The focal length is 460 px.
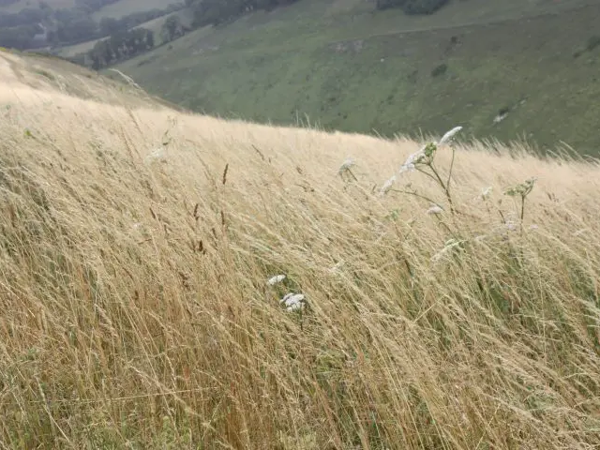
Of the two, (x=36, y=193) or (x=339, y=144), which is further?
(x=339, y=144)

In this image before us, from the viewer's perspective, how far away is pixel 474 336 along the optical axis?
186 cm

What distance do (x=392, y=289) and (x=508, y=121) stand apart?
59.7 metres

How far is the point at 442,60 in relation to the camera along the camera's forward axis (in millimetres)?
70152

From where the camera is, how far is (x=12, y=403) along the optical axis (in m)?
1.69

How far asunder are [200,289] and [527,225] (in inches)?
92.6

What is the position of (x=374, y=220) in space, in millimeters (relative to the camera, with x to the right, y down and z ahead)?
(460, -26, 2850)

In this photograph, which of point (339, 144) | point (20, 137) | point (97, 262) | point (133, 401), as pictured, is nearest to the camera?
point (133, 401)

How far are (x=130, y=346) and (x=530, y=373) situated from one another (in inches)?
67.5

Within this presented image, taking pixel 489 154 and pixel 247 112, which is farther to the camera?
pixel 247 112

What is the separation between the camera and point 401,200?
3.56m

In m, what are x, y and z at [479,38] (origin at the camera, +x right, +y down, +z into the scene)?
(27.29, -28.30, 70.17)

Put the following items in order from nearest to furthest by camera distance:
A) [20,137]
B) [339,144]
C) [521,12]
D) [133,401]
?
[133,401]
[20,137]
[339,144]
[521,12]

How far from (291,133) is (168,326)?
28.2 feet

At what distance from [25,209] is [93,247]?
1019 mm

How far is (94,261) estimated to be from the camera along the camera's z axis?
2.30m

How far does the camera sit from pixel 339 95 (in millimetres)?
75027

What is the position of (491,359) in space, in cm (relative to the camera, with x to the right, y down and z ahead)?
(78, 55, 189)

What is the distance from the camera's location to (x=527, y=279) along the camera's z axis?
259 centimetres

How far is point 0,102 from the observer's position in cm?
887

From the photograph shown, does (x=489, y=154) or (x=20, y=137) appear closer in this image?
(x=20, y=137)

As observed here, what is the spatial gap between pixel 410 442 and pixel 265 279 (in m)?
1.12

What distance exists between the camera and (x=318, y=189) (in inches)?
127
